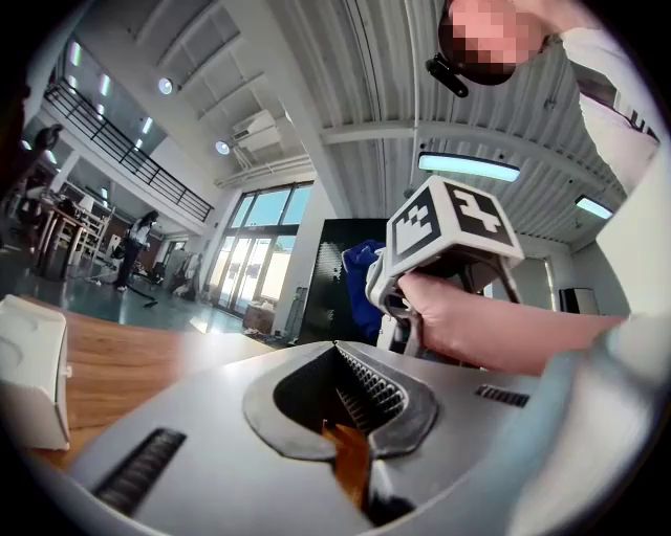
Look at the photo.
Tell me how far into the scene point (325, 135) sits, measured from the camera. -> Estimated at 1454 mm.
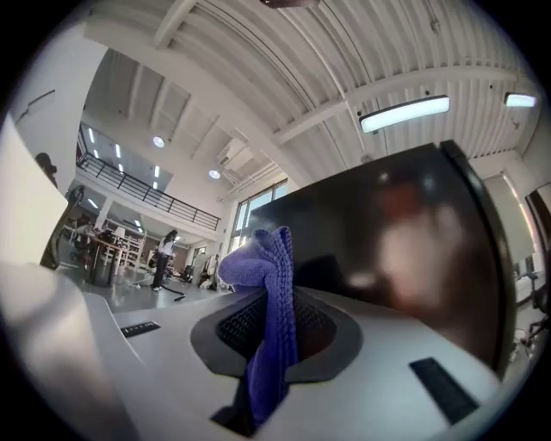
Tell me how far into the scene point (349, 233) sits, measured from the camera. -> Estimated at 134 mm.
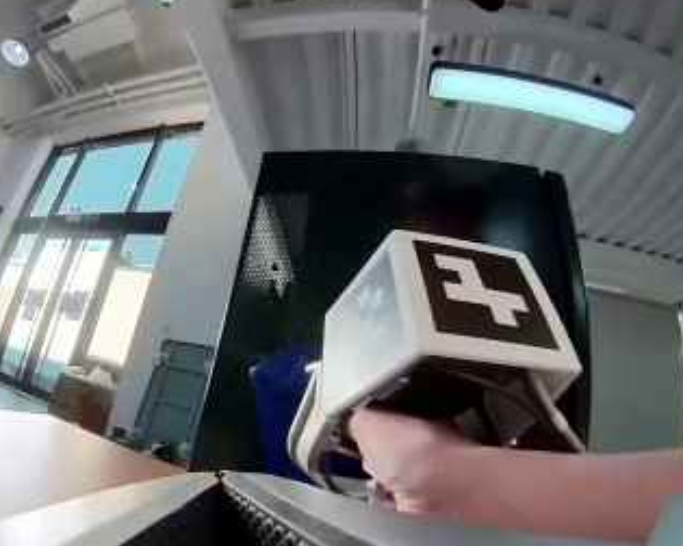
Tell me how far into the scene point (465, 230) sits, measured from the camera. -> Estimated at 372 mm.
